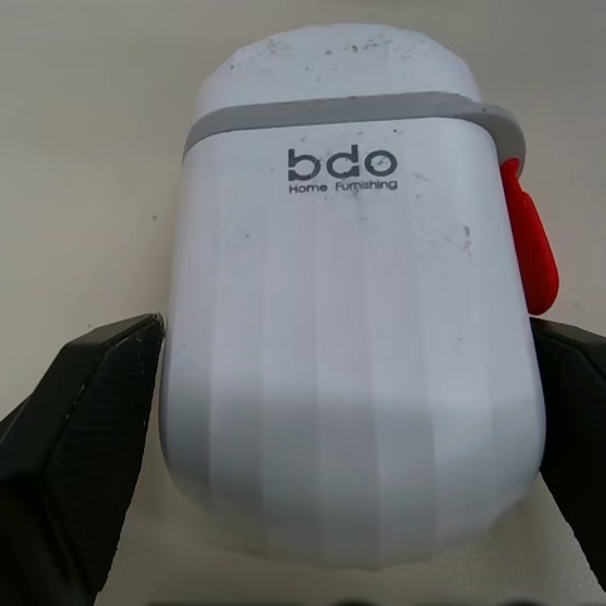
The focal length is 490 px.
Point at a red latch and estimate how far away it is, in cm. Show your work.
Pixel: (529, 240)
Opposite edges: (515, 159), (547, 311)
Size in pixels = sqrt((547 - 515)**2 + (311 - 159)**2) = 155 px
Physical size ~ 3.2 cm
Depth = focal length * physical size / size in pixels = 490 * 3.2 / 155 = 10.1 cm
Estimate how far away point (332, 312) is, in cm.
7.5
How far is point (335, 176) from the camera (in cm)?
8.8
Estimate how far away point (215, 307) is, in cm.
7.7
